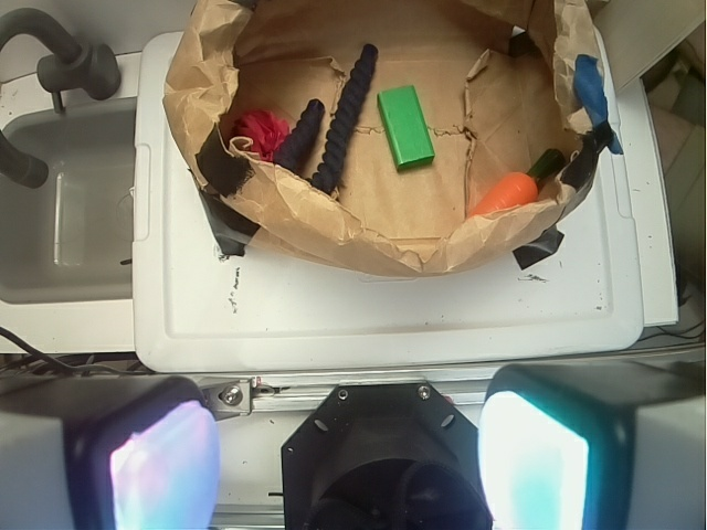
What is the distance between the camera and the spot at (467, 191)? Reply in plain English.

I'd say 0.281 meters.

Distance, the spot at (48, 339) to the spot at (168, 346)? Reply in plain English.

~0.122 meters

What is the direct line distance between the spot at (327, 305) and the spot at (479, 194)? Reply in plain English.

I'd say 0.146 meters.

